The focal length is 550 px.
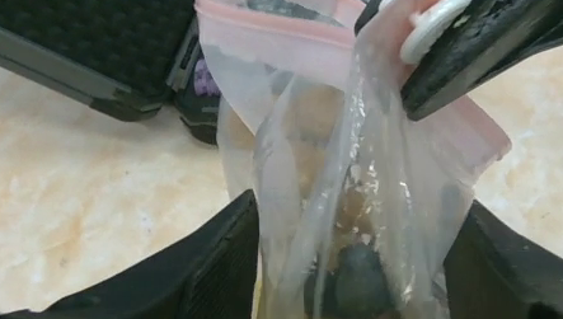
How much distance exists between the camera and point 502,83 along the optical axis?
47.5 cm

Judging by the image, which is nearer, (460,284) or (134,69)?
(460,284)

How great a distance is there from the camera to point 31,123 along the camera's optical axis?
54.9 cm

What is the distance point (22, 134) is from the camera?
0.542 metres

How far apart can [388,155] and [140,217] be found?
382 millimetres

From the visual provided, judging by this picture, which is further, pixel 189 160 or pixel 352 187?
pixel 189 160

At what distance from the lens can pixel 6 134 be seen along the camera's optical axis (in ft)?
1.791

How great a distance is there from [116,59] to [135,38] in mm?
31

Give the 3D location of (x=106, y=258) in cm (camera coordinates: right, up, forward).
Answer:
(-13.0, -7.4, 43.9)

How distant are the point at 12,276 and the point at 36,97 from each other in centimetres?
19.9

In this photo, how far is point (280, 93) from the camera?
12.3 centimetres

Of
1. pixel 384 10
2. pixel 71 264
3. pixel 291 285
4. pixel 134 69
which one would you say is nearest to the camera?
pixel 384 10

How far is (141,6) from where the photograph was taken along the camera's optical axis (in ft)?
1.689

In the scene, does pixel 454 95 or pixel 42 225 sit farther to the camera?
pixel 42 225

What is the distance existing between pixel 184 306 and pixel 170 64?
0.427 metres

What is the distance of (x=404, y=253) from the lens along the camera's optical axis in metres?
0.107

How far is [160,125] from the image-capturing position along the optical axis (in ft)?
1.695

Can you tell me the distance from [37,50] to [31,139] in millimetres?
137

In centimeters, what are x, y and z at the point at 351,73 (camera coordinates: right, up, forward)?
(1.3, 1.6, 9.7)

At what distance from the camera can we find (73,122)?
54.0cm

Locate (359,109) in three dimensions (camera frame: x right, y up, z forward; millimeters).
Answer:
(14, 9, 99)

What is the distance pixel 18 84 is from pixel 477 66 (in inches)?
22.94

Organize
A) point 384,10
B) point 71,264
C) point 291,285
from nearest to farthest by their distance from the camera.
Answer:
1. point 384,10
2. point 291,285
3. point 71,264
